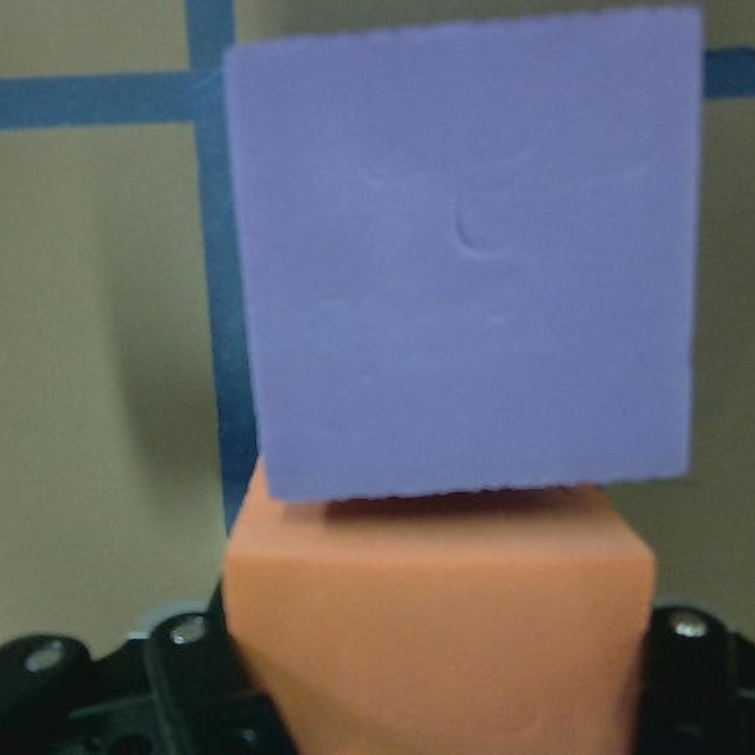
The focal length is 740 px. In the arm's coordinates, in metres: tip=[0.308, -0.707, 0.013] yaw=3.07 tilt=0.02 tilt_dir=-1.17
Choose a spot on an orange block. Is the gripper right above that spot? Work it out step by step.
Orange block: at (461, 622)
Spot straight below the gripper: (416, 553)
Offset right in the picture ≈ 0.005 m
Offset up in the picture ≈ 0.015 m, after correcting for the viewing angle (in raw pixels, the point is below the landing spot)
Picture right, in the arm's axes = (cos(yaw), sin(yaw)) = (cos(3.07), sin(3.07)) = (-0.997, 0.072)
Picture up, in the arm's axes = (-sin(yaw), cos(yaw)) = (-0.072, -0.997)
Move = offset right × picture right + offset up × picture up = 0.005 × (-0.997, 0.072) + 0.015 × (-0.072, -0.997) = (-0.006, -0.015) m
Target = tip + move = (0.308, -0.707) + (-0.006, -0.015) = (0.302, -0.722) m
Length of the move = √((-0.006)² + (-0.015)²) = 0.016 m
Lined up (within 0.02 m)? 0.016 < 0.02, so yes
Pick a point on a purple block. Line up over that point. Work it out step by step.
Purple block: at (467, 195)
Spot straight below the gripper: (416, 553)
Offset right in the picture ≈ 0.005 m
Offset up in the picture ≈ 0.072 m
Picture right, in the arm's axes = (cos(yaw), sin(yaw)) = (cos(3.07), sin(3.07)) = (-0.997, 0.072)
Picture up, in the arm's axes = (-sin(yaw), cos(yaw)) = (-0.072, -0.997)
Move = offset right × picture right + offset up × picture up = 0.005 × (-0.997, 0.072) + 0.072 × (-0.072, -0.997) = (-0.010, -0.071) m
Target = tip + move = (0.308, -0.707) + (-0.010, -0.071) = (0.298, -0.778) m
Length of the move = √((-0.010)² + (-0.071)²) = 0.072 m
Lined up already (within 0.02 m)? 0.072 ≥ 0.02, so no
